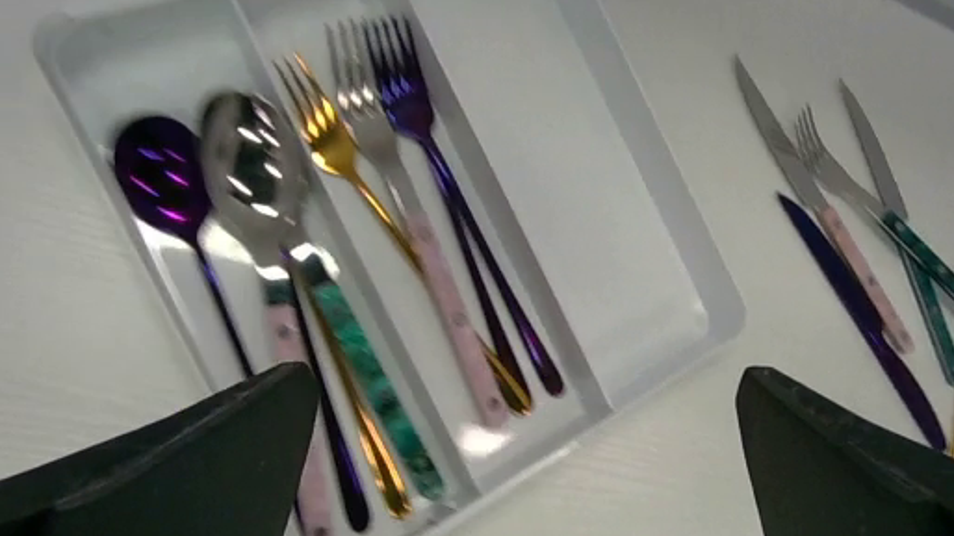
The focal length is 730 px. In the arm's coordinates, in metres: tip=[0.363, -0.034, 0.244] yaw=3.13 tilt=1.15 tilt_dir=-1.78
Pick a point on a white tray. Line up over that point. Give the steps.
White tray: pixel (557, 154)
Going straight down, the gripper lands at: (358, 425)
Gap right in the picture ≈ 0.101 m
Gap up in the picture ≈ 0.154 m
Picture right, in the arm's axes = (cos(yaw), sin(yaw)) = (cos(3.13), sin(3.13)) = (-1.000, 0.012)
Picture up, in the arm's axes = (-sin(yaw), cos(yaw)) = (-0.012, -1.000)
Move = gap right × picture right + gap up × picture up = 0.101 × (-1.000, 0.012) + 0.154 × (-0.012, -1.000) = (-0.103, -0.153) m
Target = tip + move = (0.363, -0.034) + (-0.103, -0.153) = (0.260, -0.187) m
Distance to move = √((-0.103)² + (-0.153)²) = 0.184 m
Lined up before the move (within 0.02 m)? 0.184 ≥ 0.02, so no
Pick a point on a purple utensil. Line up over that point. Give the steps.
Purple utensil: pixel (154, 160)
Going straight down, the gripper lands at: (358, 425)
Gap right in the picture ≈ -0.097 m
Gap up in the picture ≈ 0.108 m
Picture right, in the arm's axes = (cos(yaw), sin(yaw)) = (cos(3.13), sin(3.13)) = (-1.000, 0.012)
Picture up, in the arm's axes = (-sin(yaw), cos(yaw)) = (-0.012, -1.000)
Move = gap right × picture right + gap up × picture up = -0.097 × (-1.000, 0.012) + 0.108 × (-0.012, -1.000) = (0.096, -0.109) m
Target = tip + move = (0.363, -0.034) + (0.096, -0.109) = (0.459, -0.143) m
Distance to move = √(0.096² + (-0.109)²) = 0.145 m
Lined up before the move (within 0.02 m)? 0.145 ≥ 0.02, so no
